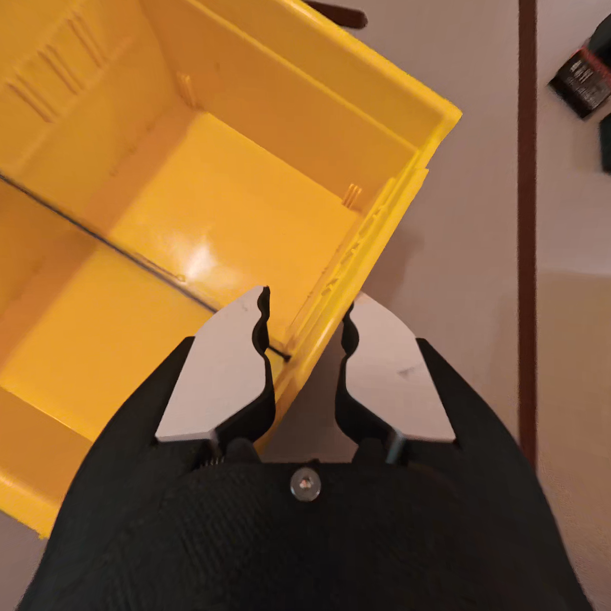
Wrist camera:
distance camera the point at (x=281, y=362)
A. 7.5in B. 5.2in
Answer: A.
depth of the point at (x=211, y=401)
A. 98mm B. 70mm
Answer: B.
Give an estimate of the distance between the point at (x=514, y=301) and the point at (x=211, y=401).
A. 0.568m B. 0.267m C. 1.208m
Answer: B.
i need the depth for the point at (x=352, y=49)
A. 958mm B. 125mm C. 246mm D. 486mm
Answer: B.
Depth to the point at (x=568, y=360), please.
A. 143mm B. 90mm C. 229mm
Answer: C.
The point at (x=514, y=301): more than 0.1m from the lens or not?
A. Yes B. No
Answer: A.
